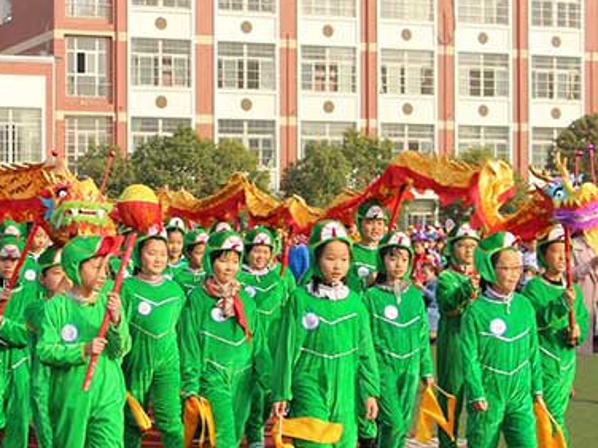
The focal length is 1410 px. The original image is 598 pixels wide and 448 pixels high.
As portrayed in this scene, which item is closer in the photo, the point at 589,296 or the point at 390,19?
the point at 589,296

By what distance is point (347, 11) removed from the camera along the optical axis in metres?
54.3

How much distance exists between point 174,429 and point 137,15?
143 feet

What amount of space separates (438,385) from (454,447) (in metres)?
0.56

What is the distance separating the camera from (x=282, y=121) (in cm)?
5326

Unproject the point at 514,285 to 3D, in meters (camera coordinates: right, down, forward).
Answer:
(1.24, 0.35, 8.26)

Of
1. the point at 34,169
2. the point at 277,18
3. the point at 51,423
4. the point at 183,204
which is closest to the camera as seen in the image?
the point at 51,423

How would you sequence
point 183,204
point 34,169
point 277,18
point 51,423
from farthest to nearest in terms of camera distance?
1. point 277,18
2. point 183,204
3. point 34,169
4. point 51,423

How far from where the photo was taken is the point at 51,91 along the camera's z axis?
51.3 meters

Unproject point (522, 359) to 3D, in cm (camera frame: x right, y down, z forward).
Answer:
(126, 77, 813)

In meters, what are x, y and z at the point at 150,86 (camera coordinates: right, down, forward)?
(-5.48, -5.08, 51.86)

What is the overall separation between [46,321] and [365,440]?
14.2ft

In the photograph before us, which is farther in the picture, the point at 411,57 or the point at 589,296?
the point at 411,57

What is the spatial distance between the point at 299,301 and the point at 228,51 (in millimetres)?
45461

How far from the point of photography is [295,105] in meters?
53.5

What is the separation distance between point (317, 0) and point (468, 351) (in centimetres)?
4669

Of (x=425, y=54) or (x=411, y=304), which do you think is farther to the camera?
(x=425, y=54)

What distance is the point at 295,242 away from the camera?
1620 cm

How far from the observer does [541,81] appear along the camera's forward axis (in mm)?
57387

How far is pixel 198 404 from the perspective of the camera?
8.76 m

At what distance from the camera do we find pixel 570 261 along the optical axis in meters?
8.97

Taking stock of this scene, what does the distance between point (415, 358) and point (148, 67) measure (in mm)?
43443

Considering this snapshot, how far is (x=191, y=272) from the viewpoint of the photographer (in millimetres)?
10683
